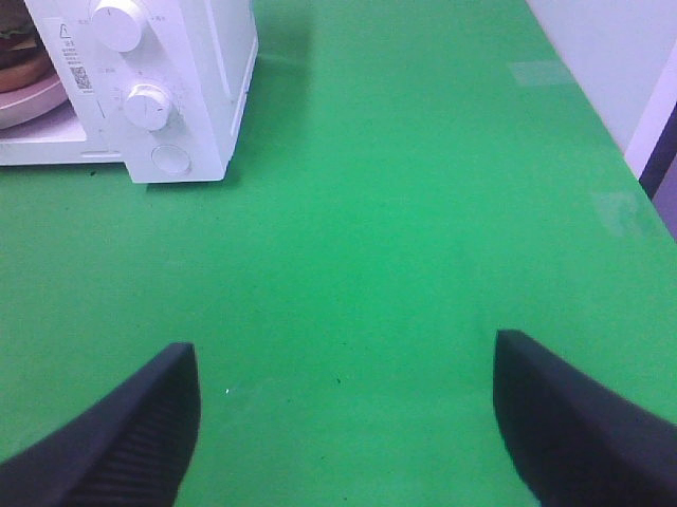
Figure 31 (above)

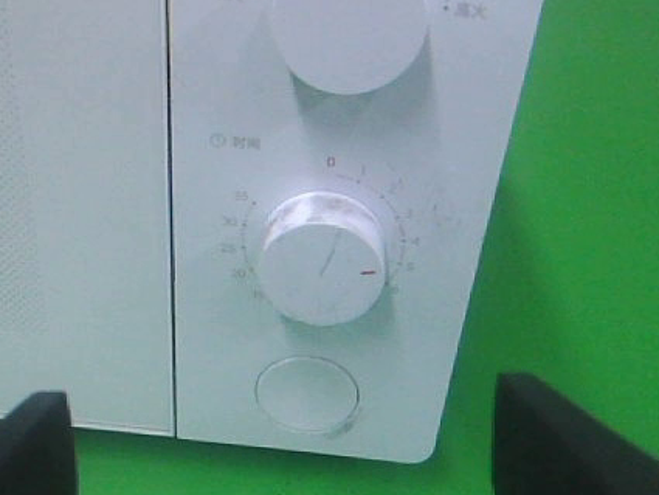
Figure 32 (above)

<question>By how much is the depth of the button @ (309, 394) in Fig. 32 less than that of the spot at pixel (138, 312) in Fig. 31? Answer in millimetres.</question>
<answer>176 millimeters.</answer>
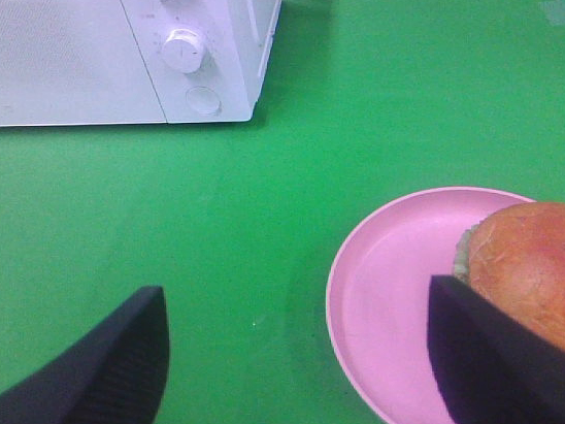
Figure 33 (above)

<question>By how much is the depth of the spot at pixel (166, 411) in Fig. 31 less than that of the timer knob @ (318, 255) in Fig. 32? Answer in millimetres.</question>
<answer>119 millimeters.</answer>
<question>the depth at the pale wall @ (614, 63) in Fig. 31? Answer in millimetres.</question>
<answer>574 millimeters.</answer>
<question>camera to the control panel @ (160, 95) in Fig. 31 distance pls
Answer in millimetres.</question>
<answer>448 millimeters.</answer>
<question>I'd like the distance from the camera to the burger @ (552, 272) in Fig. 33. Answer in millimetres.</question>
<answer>285 millimeters.</answer>
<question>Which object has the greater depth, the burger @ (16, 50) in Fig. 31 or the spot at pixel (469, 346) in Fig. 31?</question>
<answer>The burger @ (16, 50) in Fig. 31.</answer>
